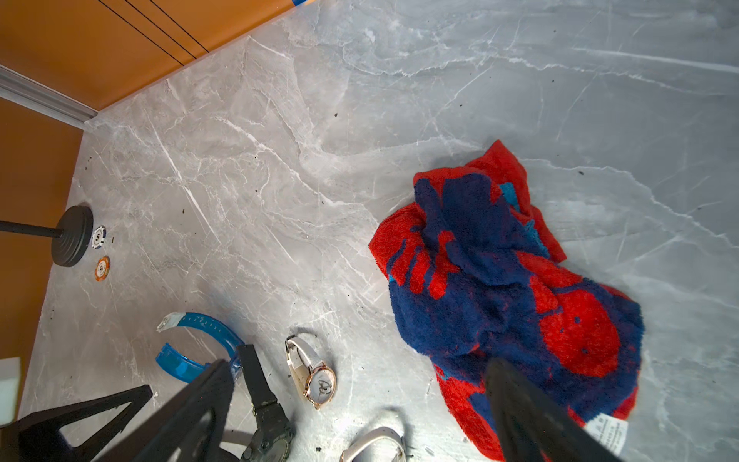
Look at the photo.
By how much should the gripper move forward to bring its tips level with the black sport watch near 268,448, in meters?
0.059m
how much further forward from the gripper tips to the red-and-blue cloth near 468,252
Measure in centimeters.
10.0cm
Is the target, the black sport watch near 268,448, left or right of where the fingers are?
left
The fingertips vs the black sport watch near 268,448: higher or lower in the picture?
higher
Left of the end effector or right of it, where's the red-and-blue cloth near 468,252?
right
